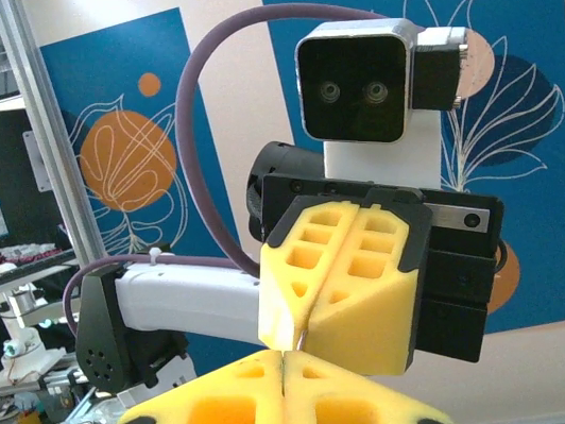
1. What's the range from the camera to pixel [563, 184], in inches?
The depth is 25.1 inches.
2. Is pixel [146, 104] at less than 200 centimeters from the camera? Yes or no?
Yes.
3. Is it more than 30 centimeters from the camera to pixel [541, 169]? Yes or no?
Yes.
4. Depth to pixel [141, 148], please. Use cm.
That's 67.5 centimeters.
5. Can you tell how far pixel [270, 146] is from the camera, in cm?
Roughly 29.1 centimeters.
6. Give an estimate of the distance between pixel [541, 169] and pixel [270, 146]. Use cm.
About 52.9 centimeters apart.
